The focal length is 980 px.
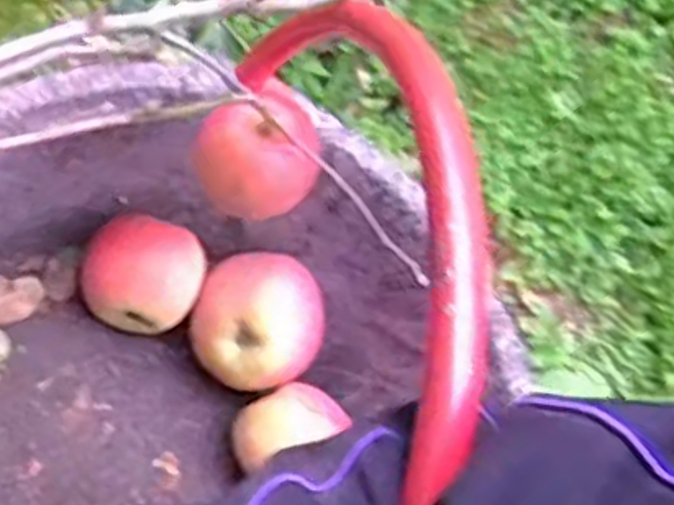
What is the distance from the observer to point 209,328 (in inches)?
25.93

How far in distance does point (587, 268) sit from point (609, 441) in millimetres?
1254

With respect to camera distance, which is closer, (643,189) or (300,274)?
(300,274)

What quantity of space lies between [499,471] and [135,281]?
1.246 ft

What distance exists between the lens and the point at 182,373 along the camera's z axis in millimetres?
679

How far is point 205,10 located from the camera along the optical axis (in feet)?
1.418

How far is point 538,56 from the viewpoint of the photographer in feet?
5.071

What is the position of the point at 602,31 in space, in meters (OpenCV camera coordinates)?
(0.414, -0.350, 1.615)

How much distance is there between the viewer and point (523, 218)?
1498mm

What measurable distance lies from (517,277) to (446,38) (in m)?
0.382

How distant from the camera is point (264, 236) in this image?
0.690 meters

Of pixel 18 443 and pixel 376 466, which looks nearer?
pixel 376 466

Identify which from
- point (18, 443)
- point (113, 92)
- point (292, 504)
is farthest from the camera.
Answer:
point (18, 443)

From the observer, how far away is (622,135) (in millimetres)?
1542

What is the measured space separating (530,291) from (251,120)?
109.0cm

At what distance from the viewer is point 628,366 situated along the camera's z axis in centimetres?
153.7

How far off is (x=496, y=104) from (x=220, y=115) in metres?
1.054

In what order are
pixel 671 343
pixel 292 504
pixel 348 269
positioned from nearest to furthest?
pixel 292 504 < pixel 348 269 < pixel 671 343

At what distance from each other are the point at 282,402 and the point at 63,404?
0.145m

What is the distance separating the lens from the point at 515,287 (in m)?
1.510

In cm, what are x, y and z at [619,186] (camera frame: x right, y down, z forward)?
(40.7, -9.8, 150.7)

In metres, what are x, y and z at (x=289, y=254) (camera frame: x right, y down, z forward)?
(-0.034, 0.002, 0.686)
